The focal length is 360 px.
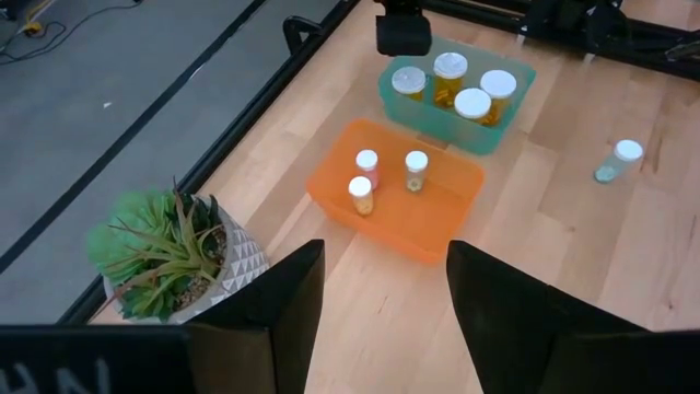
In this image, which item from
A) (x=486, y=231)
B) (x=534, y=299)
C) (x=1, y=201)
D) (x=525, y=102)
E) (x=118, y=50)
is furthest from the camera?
(x=118, y=50)

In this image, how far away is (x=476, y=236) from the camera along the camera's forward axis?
44.5 centimetres

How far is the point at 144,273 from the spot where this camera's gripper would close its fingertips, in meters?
0.256

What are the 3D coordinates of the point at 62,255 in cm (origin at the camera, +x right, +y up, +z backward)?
(-122.7, -23.4, -148.1)

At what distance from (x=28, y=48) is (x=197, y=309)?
283.0 cm

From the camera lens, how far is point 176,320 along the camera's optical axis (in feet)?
1.043

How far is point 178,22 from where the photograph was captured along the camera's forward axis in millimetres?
2138

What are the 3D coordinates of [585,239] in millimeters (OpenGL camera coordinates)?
(284, -47, -428)

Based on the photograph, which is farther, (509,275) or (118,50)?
(118,50)

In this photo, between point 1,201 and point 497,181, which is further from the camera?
point 1,201

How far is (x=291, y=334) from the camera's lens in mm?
74

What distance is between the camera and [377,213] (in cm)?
47.4

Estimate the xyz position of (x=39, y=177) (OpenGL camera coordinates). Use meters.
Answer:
(-1.505, 0.108, -1.684)

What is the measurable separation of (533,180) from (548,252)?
10.1cm

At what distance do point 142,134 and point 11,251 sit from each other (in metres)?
0.730

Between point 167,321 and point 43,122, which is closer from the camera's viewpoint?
point 167,321

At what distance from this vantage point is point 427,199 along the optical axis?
0.476 meters

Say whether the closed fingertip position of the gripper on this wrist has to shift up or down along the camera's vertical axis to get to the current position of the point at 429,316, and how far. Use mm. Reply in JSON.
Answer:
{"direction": "down", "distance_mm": 115}

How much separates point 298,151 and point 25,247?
1.670m

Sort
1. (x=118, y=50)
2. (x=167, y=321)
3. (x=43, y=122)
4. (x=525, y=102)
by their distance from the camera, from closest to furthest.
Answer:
(x=167, y=321), (x=525, y=102), (x=43, y=122), (x=118, y=50)

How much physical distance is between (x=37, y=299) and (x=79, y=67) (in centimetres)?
137.3

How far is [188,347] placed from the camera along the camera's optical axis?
0.039 metres

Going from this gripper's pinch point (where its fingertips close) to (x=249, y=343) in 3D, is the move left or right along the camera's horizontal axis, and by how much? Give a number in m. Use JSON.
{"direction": "left", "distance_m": 0.026}

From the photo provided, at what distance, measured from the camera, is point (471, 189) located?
1.463 ft

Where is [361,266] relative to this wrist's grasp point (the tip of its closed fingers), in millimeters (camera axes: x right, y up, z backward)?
(1, -64, -335)

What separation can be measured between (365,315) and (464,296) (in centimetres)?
34.4

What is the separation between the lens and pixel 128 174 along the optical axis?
1640mm
